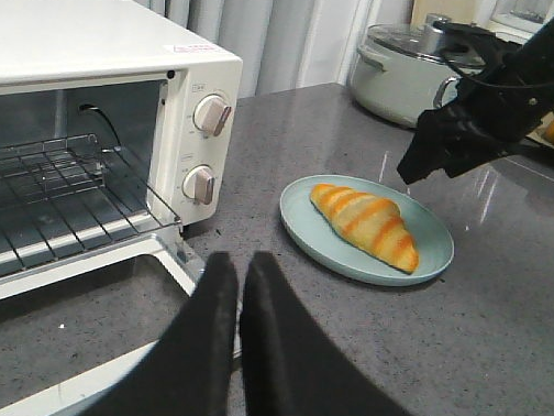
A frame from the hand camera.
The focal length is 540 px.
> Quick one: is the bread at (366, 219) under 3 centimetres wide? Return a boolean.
false
